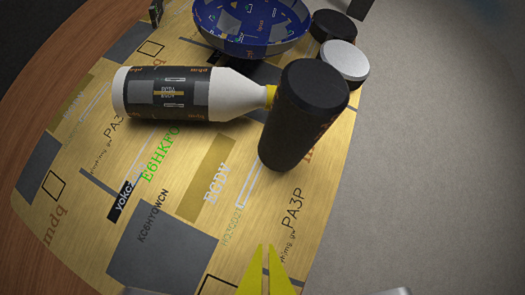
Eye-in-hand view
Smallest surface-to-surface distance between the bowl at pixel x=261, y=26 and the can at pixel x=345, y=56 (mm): 34
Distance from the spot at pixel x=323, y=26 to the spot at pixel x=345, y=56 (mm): 71
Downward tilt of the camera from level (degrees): 66
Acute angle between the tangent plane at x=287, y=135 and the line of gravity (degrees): 0
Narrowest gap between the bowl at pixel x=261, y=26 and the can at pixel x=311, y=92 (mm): 80
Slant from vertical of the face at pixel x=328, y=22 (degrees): 90
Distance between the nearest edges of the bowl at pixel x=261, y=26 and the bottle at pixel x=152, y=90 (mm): 25
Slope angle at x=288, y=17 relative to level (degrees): 55
